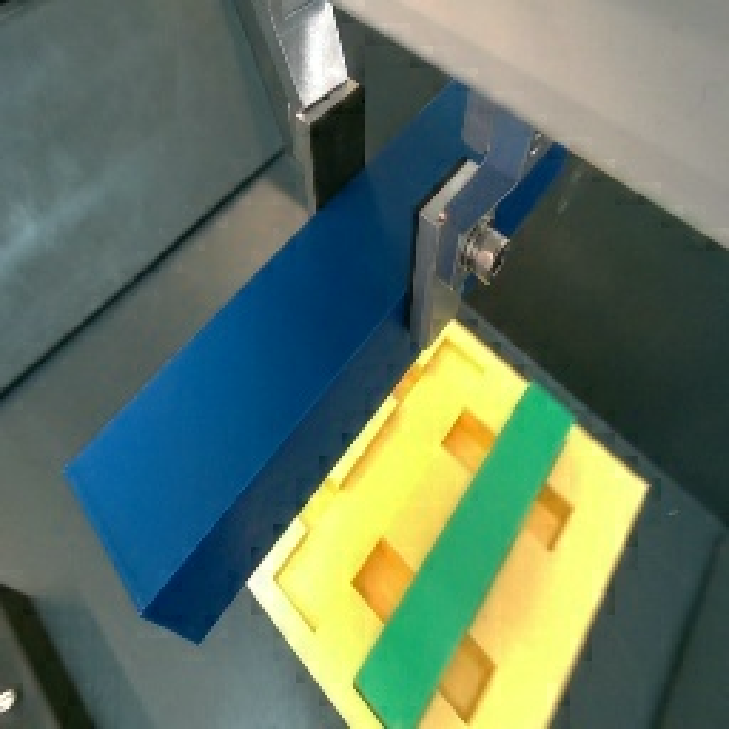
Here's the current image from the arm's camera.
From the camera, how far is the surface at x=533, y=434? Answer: About 312 millimetres.
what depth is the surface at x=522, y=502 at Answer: Estimated at 292 millimetres.
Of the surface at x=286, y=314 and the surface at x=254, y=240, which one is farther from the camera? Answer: I'd go with the surface at x=254, y=240.
